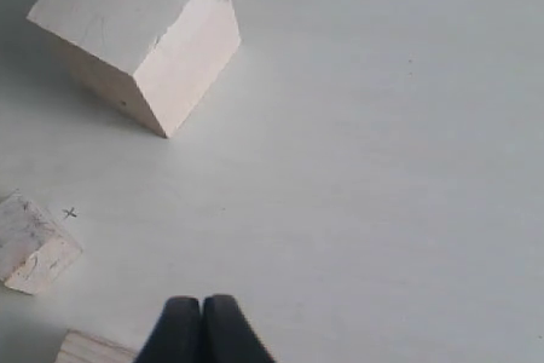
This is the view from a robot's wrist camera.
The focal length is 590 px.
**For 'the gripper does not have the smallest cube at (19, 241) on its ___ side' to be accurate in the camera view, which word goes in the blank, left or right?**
Right

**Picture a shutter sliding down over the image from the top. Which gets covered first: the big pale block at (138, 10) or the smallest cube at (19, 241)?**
The big pale block

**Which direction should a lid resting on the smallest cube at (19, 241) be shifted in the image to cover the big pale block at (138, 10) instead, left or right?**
Right

